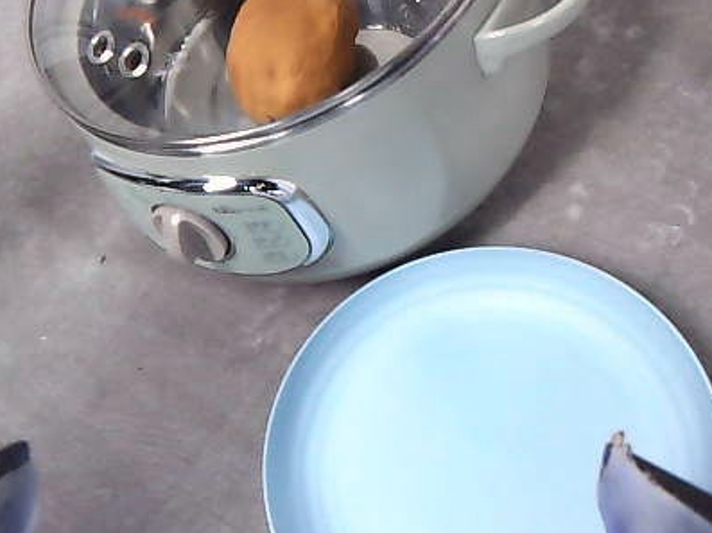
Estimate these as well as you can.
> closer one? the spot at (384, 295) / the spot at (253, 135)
The spot at (253, 135)
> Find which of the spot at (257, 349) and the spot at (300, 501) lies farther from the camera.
The spot at (257, 349)
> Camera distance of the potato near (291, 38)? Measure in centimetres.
About 39.8 cm
